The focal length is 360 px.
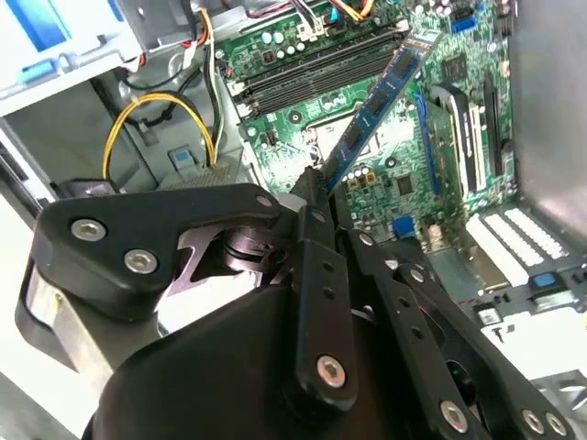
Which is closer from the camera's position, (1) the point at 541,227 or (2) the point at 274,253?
(2) the point at 274,253

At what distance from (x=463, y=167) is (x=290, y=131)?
15.5 cm

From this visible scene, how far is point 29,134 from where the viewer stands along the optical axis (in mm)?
209

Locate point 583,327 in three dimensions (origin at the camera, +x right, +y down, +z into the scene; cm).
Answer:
(21.7, 8.2, 26.7)

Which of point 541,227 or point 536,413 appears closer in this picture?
point 536,413

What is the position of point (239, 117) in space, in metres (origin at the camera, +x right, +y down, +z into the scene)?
(-0.049, -0.092, 0.336)

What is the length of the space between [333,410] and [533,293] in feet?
0.93

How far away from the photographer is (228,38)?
309mm

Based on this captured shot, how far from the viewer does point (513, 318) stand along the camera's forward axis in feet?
0.86

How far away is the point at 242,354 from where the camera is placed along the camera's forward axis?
0.07 meters

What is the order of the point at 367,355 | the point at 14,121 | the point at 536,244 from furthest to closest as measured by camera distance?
the point at 536,244, the point at 14,121, the point at 367,355

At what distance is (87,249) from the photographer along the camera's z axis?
0.07 metres

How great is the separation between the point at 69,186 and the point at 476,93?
332 mm

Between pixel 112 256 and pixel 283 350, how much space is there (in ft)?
0.13

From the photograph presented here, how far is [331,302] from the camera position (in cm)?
8.3

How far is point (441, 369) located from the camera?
0.08 m

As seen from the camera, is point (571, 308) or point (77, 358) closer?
point (77, 358)

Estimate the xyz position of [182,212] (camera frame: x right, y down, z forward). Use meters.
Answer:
(-0.028, -0.001, 0.094)

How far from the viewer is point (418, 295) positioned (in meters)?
0.11

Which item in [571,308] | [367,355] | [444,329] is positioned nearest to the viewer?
[367,355]

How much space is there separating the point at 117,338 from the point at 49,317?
2.1 centimetres

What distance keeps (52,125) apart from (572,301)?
39.0 cm

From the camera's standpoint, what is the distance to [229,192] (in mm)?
112
